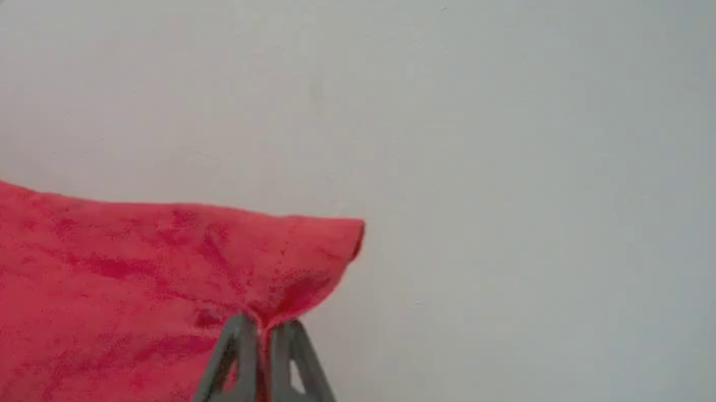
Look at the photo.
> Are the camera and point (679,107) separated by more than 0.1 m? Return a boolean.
true
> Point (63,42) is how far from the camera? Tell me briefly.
0.209 m from the camera.
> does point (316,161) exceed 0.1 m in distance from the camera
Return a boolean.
true
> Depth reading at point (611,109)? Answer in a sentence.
The camera is 0.218 m from point (611,109).
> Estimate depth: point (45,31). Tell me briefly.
Close to 0.207 m.
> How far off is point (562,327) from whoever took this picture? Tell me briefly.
Around 0.257 m.
